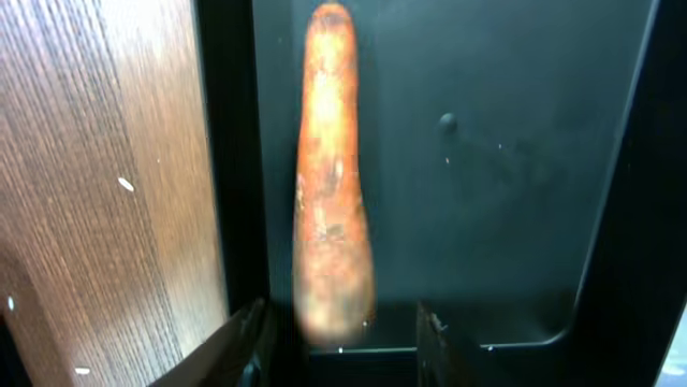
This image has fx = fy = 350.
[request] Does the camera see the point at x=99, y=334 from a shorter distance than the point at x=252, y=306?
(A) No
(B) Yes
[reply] (A)
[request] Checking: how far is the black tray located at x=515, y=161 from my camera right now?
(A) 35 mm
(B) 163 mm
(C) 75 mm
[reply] (B)
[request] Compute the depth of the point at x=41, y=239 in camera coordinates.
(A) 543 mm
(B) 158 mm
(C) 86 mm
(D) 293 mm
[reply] (B)
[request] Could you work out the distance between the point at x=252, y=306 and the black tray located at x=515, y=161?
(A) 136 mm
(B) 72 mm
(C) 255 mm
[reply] (A)
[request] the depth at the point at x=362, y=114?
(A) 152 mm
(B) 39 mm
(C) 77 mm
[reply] (A)
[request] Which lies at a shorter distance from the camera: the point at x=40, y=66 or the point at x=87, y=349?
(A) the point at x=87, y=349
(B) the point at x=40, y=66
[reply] (B)
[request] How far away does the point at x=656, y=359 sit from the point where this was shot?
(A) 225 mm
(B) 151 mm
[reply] (B)
